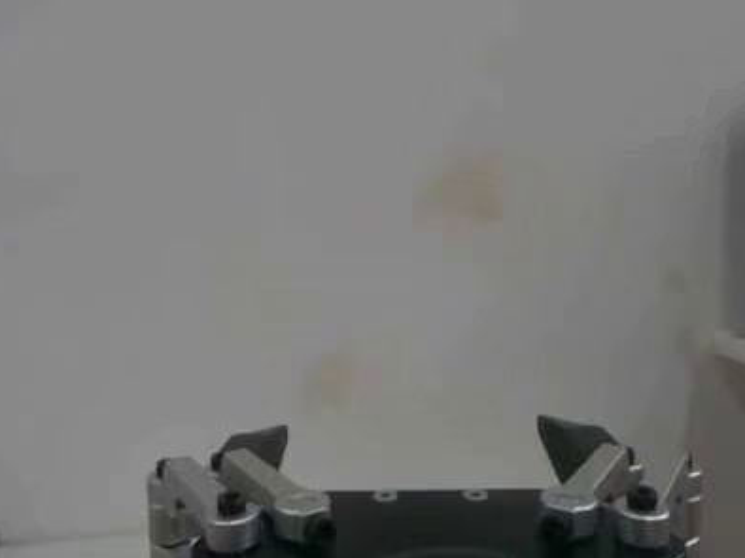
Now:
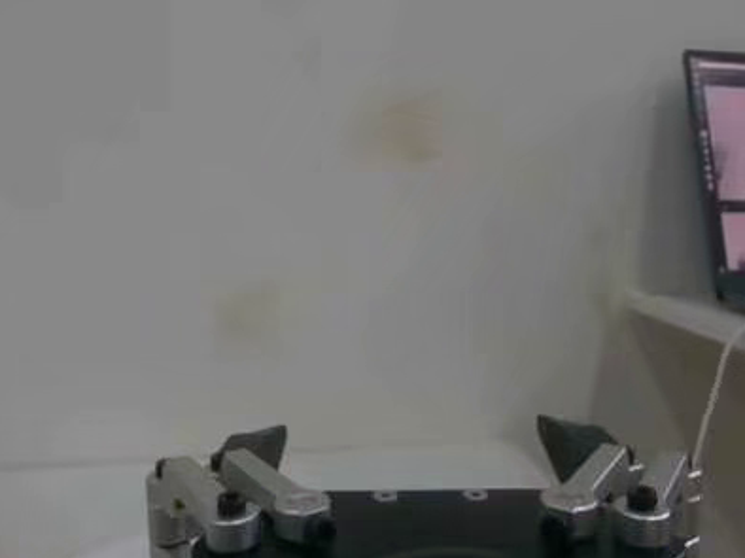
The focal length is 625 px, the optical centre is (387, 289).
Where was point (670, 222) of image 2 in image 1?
out of view
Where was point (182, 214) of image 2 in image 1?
[265, 293]
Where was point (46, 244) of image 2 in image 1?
[148, 330]
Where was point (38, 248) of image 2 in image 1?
[142, 333]
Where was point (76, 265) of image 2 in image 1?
[175, 346]
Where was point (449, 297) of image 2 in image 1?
[525, 352]
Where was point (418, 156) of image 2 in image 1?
[484, 217]
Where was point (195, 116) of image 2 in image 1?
[272, 202]
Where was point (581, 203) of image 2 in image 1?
[655, 248]
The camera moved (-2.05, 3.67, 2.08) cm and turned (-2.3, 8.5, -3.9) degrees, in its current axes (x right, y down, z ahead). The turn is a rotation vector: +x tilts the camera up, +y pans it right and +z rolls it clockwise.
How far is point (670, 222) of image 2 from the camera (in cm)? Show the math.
In image 1: out of view, so can't triangulate
Estimated depth: about 67.5 cm
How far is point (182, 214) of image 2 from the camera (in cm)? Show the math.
In image 1: (265, 293)
Lens distortion: small
Without the rotation = (265, 293) rotated by (2.3, -8.5, 3.9) degrees = (166, 256)
Disparity in y = 256 - 214 = 42 px
Pixels from centre = 256 - 289 = -33 px
Depth = (focal length * move down - pixels from centre * move ahead) / disparity = (625 * 3.67 - (-33) * 2.08) / 42 = (2293.75 - (-68.64)) / 42 = 2362.39 / 42 = 56.2 cm
